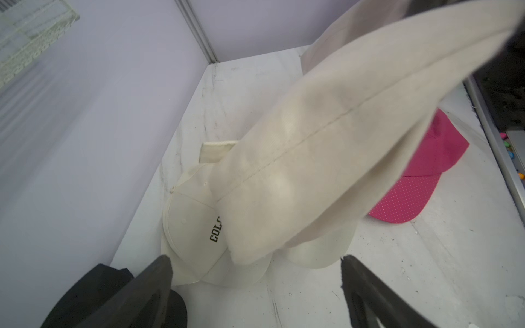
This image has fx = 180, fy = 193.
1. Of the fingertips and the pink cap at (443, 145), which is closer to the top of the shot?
the pink cap at (443, 145)
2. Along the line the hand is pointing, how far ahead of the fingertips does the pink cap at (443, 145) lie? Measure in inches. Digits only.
7.9
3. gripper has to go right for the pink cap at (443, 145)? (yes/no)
yes
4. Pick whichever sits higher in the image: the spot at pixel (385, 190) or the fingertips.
the spot at pixel (385, 190)
